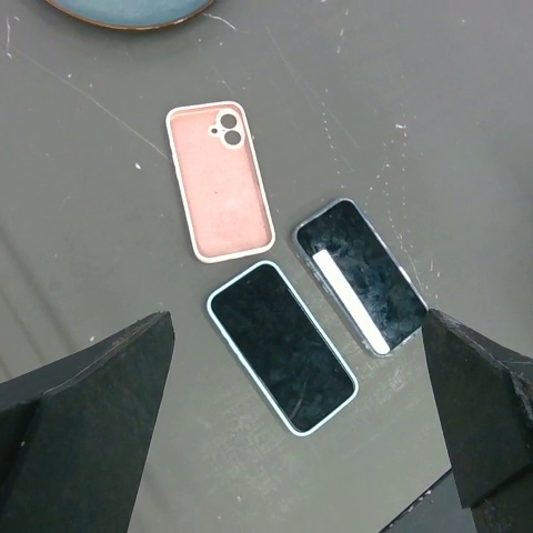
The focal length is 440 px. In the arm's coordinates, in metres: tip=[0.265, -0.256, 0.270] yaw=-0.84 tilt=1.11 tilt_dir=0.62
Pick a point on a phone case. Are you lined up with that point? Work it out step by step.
Phone case: at (224, 333)
Spot straight below the gripper: (239, 351)
Gap right in the image ≈ -0.013 m
Gap up in the image ≈ 0.014 m
Image right, in the arm's axes = (cos(yaw), sin(yaw)) = (cos(-0.84), sin(-0.84)) = (0.667, -0.745)
Image up, in the arm's axes = (-sin(yaw), cos(yaw)) = (0.745, 0.667)
Move = gap right × image right + gap up × image up = -0.013 × (0.667, -0.745) + 0.014 × (0.745, 0.667) = (0.002, 0.019) m
Goal = tip + move = (0.265, -0.256) + (0.002, 0.019) = (0.267, -0.237) m
Distance to move = √(0.002² + 0.019²) = 0.019 m
Lined up (within 0.02 m)? 0.019 < 0.02, so yes
